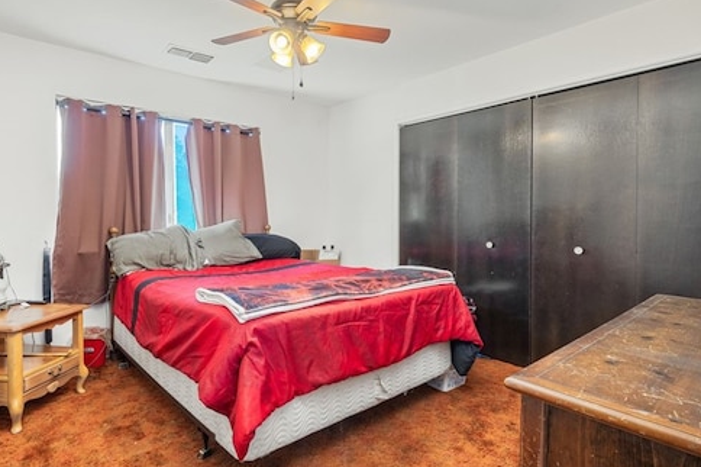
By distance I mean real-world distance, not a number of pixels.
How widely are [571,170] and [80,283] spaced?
143 inches

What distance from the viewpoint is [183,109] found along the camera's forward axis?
3.35 m

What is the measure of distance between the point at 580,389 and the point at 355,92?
3691mm

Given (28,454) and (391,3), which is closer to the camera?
(28,454)

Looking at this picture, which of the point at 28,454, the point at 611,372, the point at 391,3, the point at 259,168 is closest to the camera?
the point at 611,372

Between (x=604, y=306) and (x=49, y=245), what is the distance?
3.91m

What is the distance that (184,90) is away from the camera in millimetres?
3361

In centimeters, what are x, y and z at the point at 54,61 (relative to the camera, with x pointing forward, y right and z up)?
(264, -220, 127)

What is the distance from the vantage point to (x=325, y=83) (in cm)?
372

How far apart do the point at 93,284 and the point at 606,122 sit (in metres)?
3.79

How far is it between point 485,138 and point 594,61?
2.66ft

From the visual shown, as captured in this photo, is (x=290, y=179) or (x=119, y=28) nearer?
(x=119, y=28)

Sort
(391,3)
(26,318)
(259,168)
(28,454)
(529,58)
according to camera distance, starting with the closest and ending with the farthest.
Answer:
(28,454), (26,318), (391,3), (529,58), (259,168)

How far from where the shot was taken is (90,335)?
8.58ft

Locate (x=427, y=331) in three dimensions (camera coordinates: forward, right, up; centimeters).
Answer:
(224, 42, -55)

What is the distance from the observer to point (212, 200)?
3.50 meters

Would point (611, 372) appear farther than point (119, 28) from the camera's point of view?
No

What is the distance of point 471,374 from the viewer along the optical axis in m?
2.85

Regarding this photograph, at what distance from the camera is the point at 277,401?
147cm

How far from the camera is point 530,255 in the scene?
120 inches

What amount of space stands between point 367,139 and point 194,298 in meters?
2.79

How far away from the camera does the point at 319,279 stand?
236cm

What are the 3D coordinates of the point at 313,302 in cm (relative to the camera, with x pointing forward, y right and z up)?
(179, -18, -32)
